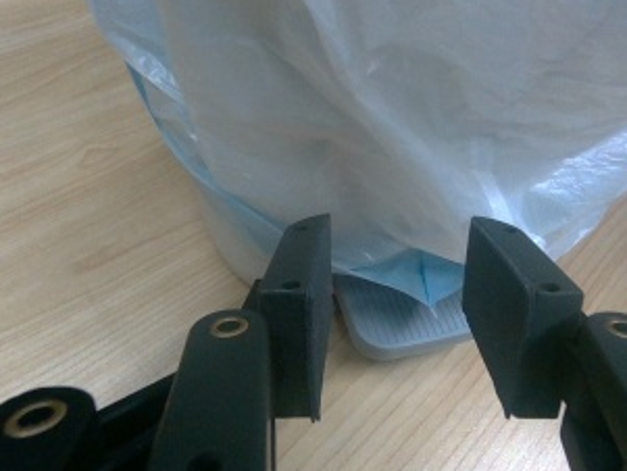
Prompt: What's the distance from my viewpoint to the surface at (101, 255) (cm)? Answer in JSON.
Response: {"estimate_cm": 21.2}

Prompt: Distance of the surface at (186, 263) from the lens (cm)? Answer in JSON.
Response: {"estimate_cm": 21.3}

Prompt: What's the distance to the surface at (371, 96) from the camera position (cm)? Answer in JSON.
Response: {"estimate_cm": 9.1}

